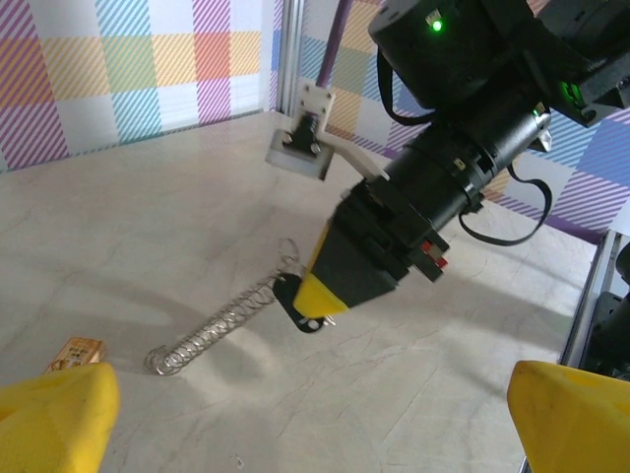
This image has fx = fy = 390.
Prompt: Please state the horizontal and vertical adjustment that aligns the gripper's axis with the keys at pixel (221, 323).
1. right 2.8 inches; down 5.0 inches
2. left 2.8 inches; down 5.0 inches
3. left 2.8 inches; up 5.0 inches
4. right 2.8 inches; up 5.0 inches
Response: 2

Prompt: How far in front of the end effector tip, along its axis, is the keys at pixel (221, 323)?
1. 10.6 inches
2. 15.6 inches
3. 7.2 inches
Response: 3

